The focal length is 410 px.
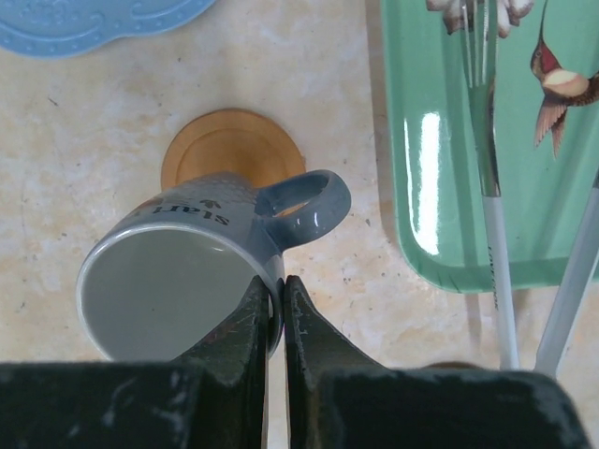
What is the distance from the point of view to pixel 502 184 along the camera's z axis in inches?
9.70

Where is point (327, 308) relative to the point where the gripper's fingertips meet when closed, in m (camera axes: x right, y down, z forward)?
(0.026, 0.035, 0.124)

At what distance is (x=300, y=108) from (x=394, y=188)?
0.075 m

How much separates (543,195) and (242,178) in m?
0.181

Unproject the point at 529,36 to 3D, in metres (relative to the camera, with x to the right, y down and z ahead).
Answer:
(0.127, -0.104, 0.225)

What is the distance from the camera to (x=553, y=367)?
23.6 cm

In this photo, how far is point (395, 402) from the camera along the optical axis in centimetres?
3.2

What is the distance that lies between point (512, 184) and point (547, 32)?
0.085 m

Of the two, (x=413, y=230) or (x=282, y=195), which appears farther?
(x=413, y=230)

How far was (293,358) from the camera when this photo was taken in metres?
0.078

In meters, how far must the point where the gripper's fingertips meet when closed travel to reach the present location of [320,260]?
0.118

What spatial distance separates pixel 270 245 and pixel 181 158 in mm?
136

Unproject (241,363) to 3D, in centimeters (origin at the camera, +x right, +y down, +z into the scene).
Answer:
(-1.0, 2.5, 7.3)

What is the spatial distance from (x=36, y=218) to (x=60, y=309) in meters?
0.066

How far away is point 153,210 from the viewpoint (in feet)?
0.426

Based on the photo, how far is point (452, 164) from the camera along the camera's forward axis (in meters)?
0.244

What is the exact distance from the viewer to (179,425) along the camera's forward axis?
0.031 meters

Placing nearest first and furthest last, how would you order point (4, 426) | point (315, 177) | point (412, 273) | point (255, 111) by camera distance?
point (4, 426), point (315, 177), point (255, 111), point (412, 273)

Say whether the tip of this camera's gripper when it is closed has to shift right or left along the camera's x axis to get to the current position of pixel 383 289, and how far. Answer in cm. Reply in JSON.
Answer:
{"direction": "right", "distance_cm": 6.3}

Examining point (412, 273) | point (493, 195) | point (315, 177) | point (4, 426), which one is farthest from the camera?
point (412, 273)

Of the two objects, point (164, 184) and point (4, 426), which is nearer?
point (4, 426)

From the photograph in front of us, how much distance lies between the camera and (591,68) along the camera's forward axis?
0.749 feet

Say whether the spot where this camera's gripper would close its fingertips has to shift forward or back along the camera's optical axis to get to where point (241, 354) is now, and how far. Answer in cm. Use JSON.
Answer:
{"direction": "back", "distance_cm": 7.0}

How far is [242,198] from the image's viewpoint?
0.492ft

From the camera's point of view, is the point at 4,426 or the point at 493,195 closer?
the point at 4,426

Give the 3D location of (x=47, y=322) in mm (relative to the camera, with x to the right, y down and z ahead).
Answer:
(-179, 69, 280)

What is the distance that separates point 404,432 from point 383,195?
229 mm
